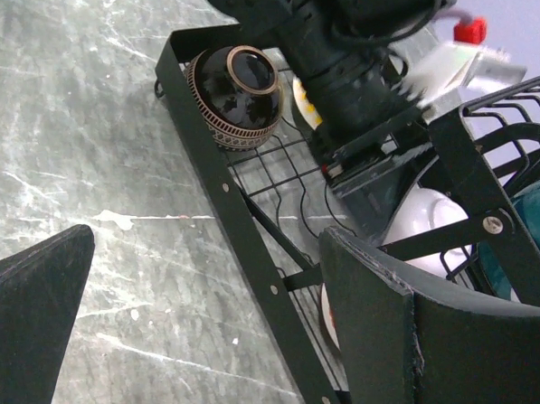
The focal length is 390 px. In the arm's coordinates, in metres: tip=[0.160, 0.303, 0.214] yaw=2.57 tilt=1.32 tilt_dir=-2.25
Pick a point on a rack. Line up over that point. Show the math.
Rack: at (268, 186)
Going straight down, the gripper lands at: (115, 303)
Error right in the image ~ 0.142 m
Error up in the image ~ 0.126 m
Image right, in the arm's axes = (cos(yaw), sin(yaw)) = (cos(2.57), sin(2.57)) = (-0.841, 0.541)
Image up, in the arm's axes = (-sin(yaw), cos(yaw)) = (-0.541, -0.841)
Move = error right * image right + error up * image up = 0.142 * (-0.841, 0.541) + 0.126 * (-0.541, -0.841) = (-0.188, -0.029) m
New position = tip + move = (0.160, 0.303) + (-0.188, -0.029) = (-0.028, 0.274) m
Distance to move = sqrt((-0.188)**2 + (-0.029)**2) = 0.190 m
Already lined up (within 0.02 m)? 0.190 >= 0.02, so no
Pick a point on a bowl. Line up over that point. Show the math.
Bowl: at (233, 76)
Going straight down, the gripper lands at: (115, 303)
Error right in the image ~ 0.068 m
Error up in the image ~ 0.189 m
Image right, in the arm's axes = (cos(yaw), sin(yaw)) = (cos(2.57), sin(2.57)) = (-0.841, 0.541)
Image up, in the arm's axes = (-sin(yaw), cos(yaw)) = (-0.541, -0.841)
Move = error right * image right + error up * image up = 0.068 * (-0.841, 0.541) + 0.189 * (-0.541, -0.841) = (-0.159, -0.122) m
New position = tip + move = (0.160, 0.303) + (-0.159, -0.122) = (0.001, 0.181) m
Distance to move = sqrt((-0.159)**2 + (-0.122)**2) = 0.200 m
Already lined up (within 0.02 m)? 0.200 >= 0.02, so no
